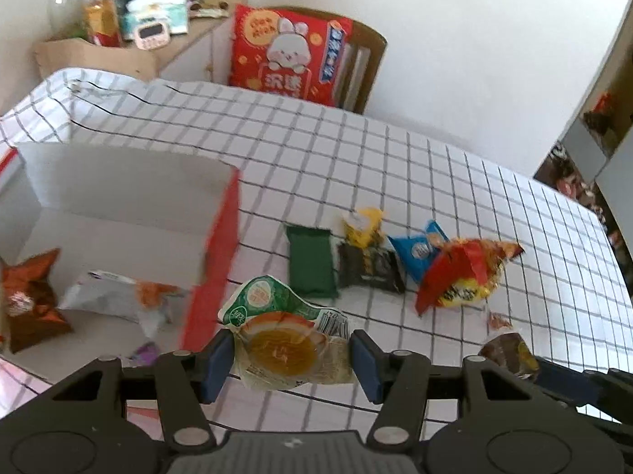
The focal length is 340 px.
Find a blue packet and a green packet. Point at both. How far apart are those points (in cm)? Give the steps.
Blue packet: at (417, 253), depth ≈ 34.7 cm
Green packet: at (291, 342), depth ≈ 12.7 cm
Gap across the image ≈ 14.0 cm
Depth gap = 34.7 − 12.7 = 22.0 cm
Distance = √(gap across the image² + depth gap²) = √(14.0² + 22.0²) = 26.1 cm
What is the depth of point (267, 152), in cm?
46.1
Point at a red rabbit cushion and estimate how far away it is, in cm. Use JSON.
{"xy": [284, 52], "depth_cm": 87.1}
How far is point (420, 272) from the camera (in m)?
0.343
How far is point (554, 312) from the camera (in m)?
0.364
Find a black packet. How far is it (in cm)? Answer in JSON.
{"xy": [372, 267], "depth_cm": 33.4}
